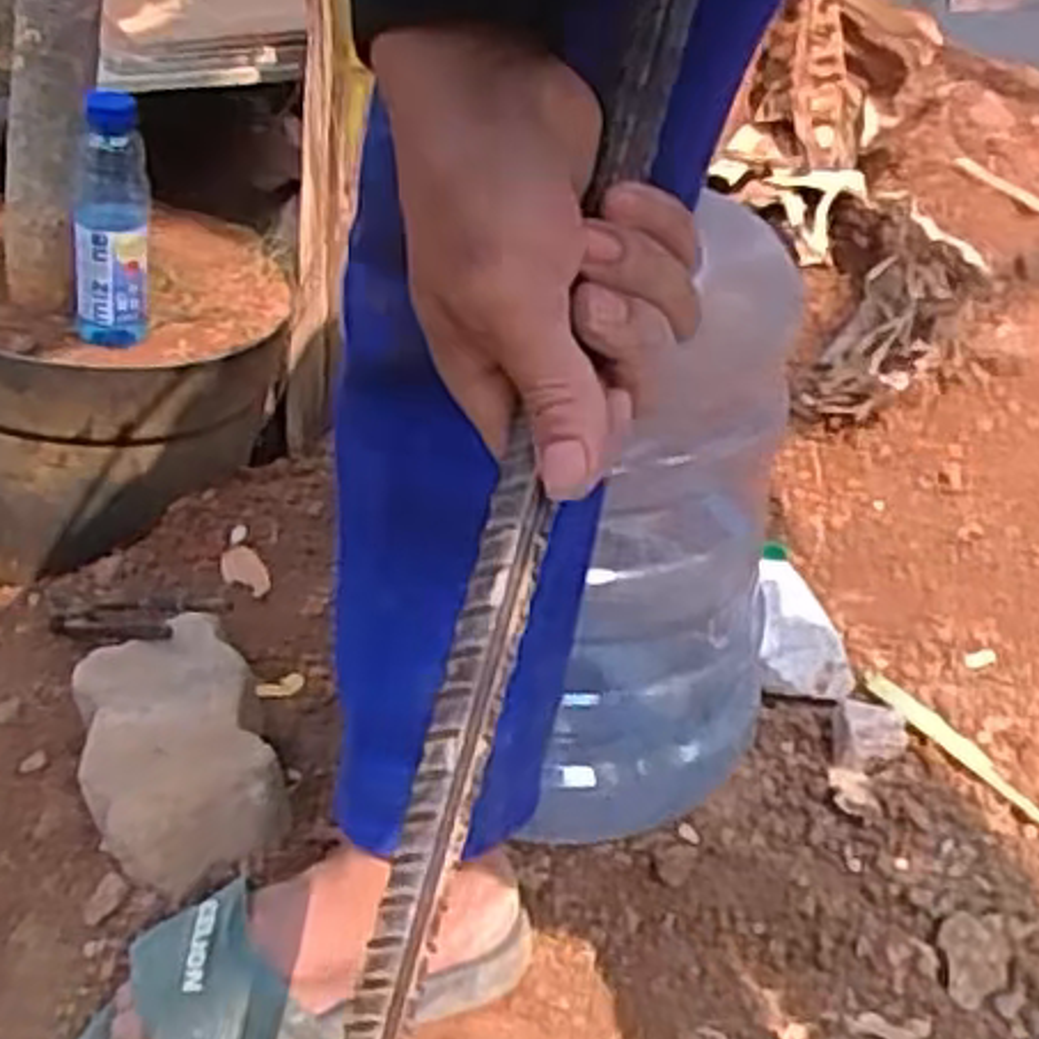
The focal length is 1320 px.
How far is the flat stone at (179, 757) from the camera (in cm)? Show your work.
Edges: (130, 640), (222, 880)
Actual span ~ 16.7 cm
Apparent span = sqrt((222 - 130)**2 + (880 - 640)**2) = 257 px
Depth = focal length * actual span / apparent span = 1320 * 16.7 / 257 = 85.8 cm
